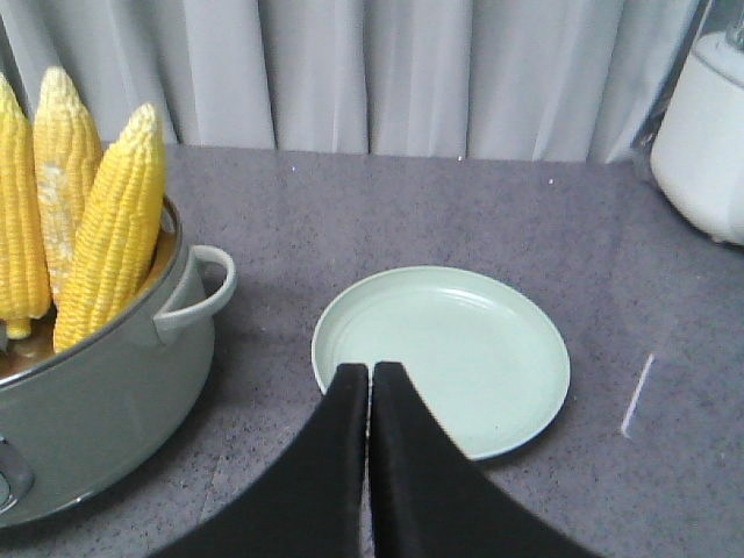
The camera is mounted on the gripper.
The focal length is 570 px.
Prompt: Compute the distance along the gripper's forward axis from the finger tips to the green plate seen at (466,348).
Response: 31.7 centimetres

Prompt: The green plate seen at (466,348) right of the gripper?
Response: yes

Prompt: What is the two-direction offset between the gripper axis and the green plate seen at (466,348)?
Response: right 8.0 centimetres and down 16.9 centimetres

